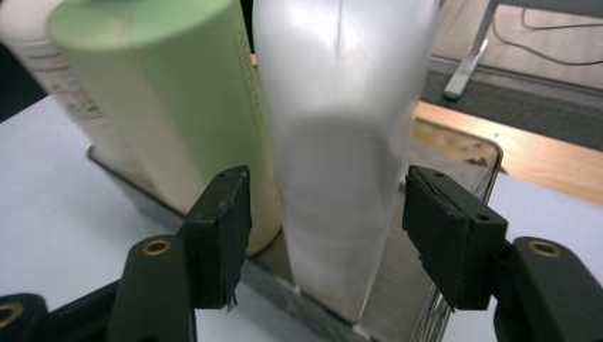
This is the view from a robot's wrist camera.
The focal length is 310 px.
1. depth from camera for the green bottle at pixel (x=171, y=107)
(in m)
0.130
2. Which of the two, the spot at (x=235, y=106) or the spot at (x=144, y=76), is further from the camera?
spot at (x=235, y=106)
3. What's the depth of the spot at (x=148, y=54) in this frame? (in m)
0.112
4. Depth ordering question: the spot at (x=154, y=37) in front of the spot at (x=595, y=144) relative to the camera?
yes
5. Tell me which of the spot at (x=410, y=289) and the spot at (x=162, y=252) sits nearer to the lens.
spot at (x=162, y=252)
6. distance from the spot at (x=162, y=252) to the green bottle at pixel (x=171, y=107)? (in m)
0.082
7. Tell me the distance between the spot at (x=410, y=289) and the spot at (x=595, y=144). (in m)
1.313
